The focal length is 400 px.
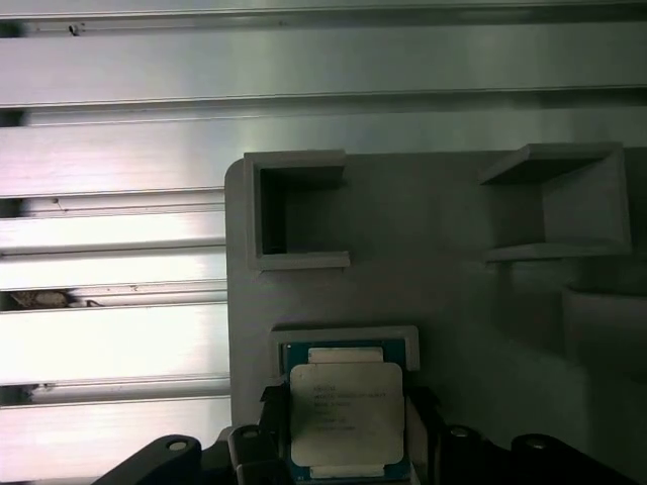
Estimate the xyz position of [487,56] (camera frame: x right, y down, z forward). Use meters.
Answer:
(0.074, -0.086, 0.178)

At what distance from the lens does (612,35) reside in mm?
180

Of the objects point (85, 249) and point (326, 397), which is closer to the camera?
point (326, 397)

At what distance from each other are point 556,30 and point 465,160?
0.251 ft

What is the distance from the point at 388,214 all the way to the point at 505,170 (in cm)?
4.8

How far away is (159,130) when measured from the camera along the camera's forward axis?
0.569 feet

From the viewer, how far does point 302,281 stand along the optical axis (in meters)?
0.166

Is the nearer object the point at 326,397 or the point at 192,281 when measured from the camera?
the point at 326,397

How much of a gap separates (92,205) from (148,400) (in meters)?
0.087

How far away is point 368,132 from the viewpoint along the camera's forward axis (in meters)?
0.175

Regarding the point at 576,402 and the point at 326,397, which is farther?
the point at 576,402

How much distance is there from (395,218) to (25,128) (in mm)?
165

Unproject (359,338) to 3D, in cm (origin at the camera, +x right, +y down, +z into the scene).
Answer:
(1.4, 3.6, 15.6)

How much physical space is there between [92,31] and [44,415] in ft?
0.553

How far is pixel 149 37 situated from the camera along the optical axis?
17.5cm

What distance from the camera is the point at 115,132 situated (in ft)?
0.568

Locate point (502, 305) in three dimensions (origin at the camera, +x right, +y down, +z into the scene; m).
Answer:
(0.075, 0.024, 0.167)

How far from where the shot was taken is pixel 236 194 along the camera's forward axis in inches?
6.57

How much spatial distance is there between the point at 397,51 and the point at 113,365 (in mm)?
184

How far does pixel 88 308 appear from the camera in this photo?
16.8 cm

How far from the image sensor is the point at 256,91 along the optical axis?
17.5cm
